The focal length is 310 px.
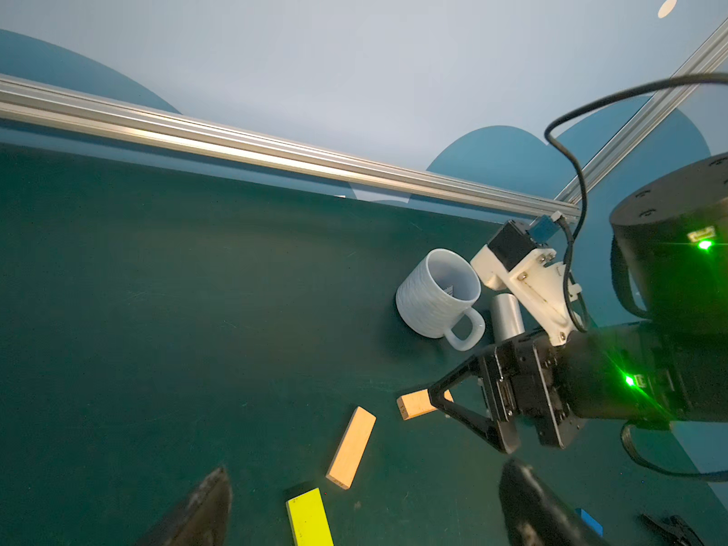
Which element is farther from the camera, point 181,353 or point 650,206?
point 181,353

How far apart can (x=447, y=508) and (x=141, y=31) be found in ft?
1.950

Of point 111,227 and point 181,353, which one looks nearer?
point 181,353

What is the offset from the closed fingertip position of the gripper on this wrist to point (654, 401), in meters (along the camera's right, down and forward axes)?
(0.157, 0.006, 0.070)

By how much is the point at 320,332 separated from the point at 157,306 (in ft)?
0.598

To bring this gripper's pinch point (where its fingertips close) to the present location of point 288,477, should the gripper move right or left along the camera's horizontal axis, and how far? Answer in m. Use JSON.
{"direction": "left", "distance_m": 0.072}

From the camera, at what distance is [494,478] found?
1.171 ft

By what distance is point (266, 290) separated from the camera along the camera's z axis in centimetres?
39.7

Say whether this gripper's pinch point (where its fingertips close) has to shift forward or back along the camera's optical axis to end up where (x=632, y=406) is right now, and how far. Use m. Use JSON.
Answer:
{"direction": "forward", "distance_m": 0.077}

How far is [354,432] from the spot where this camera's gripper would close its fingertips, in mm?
251

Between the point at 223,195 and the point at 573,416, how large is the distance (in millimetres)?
484

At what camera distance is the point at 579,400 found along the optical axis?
187 millimetres

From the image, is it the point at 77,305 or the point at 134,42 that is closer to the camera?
the point at 77,305

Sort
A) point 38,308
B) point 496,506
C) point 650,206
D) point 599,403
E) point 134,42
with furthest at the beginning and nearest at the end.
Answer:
1. point 134,42
2. point 496,506
3. point 38,308
4. point 599,403
5. point 650,206

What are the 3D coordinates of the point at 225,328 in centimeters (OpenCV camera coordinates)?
(-15.9, 6.1, 34.7)

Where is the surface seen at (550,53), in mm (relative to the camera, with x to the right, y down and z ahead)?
(293, -318, 511)

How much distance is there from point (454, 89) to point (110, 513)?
0.630 metres

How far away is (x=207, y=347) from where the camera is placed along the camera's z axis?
0.326m

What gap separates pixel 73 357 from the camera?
0.277 m

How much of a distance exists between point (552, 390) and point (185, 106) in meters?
0.509

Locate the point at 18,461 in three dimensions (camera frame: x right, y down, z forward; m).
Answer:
(-0.264, 0.134, 0.222)

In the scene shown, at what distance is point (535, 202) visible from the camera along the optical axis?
2.290 feet

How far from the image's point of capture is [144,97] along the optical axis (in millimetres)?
407

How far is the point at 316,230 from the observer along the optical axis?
498 mm

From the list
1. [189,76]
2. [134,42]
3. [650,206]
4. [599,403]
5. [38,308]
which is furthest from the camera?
[189,76]

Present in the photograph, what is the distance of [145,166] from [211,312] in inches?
9.56

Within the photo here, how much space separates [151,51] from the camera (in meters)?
0.377
